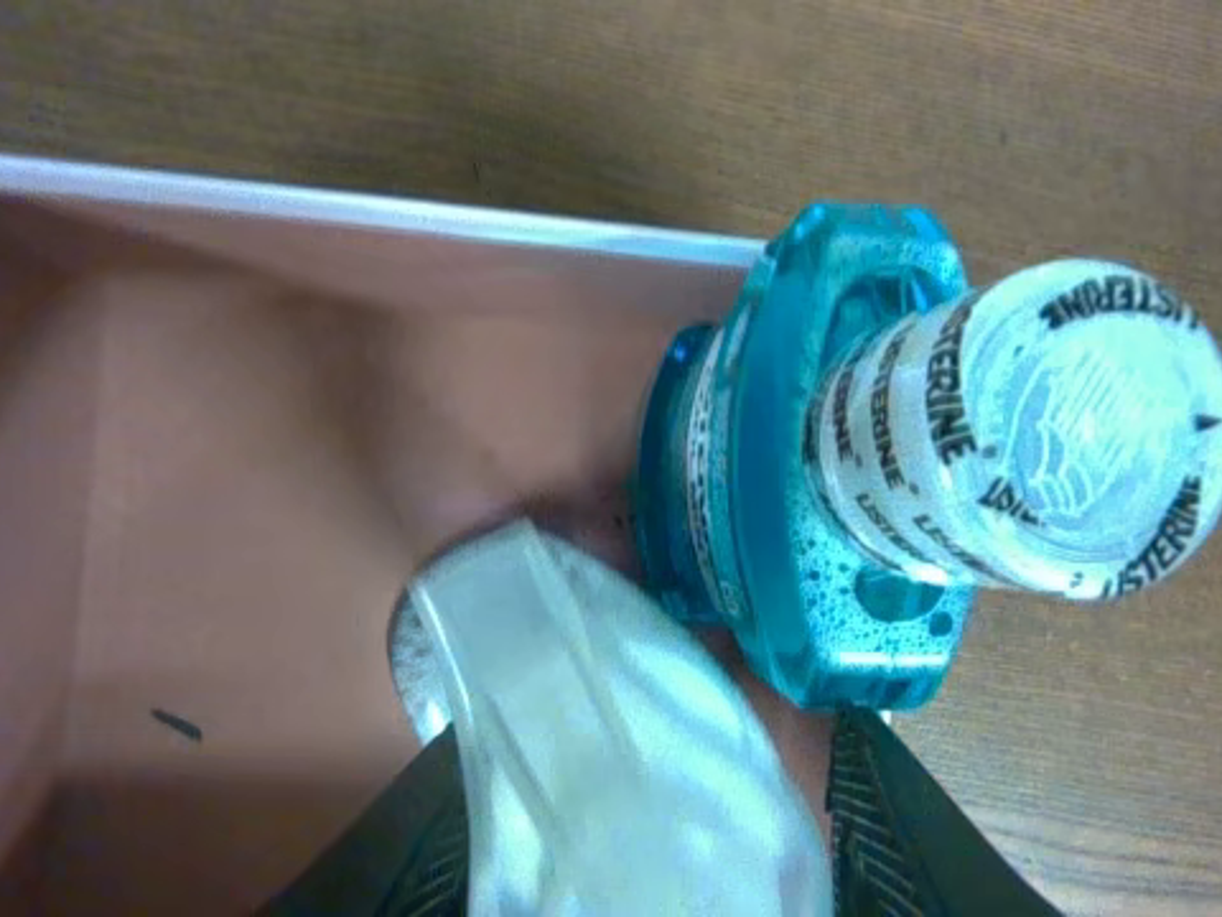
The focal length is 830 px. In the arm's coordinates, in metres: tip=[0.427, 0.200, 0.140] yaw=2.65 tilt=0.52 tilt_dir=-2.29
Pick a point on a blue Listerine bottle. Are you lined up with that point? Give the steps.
Blue Listerine bottle: at (940, 436)
Where the gripper would land: (563, 615)
Gap right in the image ~ 0.025 m
Gap up in the image ~ 0.035 m
Image right, in the arm's axes = (cos(yaw), sin(yaw)) = (cos(2.65), sin(2.65)) = (-0.882, 0.472)
Image up, in the arm's axes = (-sin(yaw), cos(yaw)) = (-0.472, -0.882)
Move = gap right * image right + gap up * image up = 0.025 * (-0.882, 0.472) + 0.035 * (-0.472, -0.882) = (-0.039, -0.019) m
New position = tip + move = (0.427, 0.200) + (-0.039, -0.019) = (0.388, 0.181) m
Distance to move = sqrt((-0.039)**2 + (-0.019)**2) = 0.043 m
Lined up (within 0.02 m)? 0.043 >= 0.02, so no
